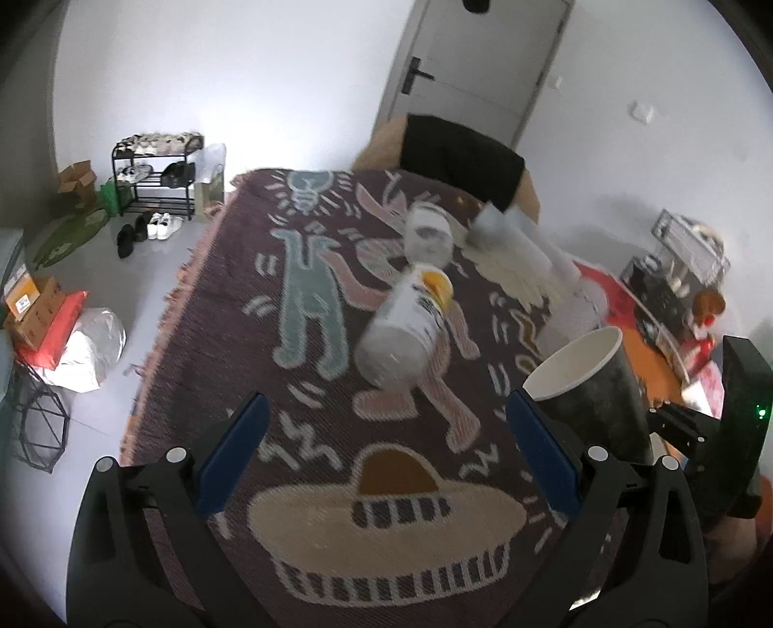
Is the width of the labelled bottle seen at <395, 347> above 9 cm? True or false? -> false
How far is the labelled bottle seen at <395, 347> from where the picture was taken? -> 23.7 cm
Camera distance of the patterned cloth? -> 19.0 cm
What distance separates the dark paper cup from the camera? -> 14.6 cm
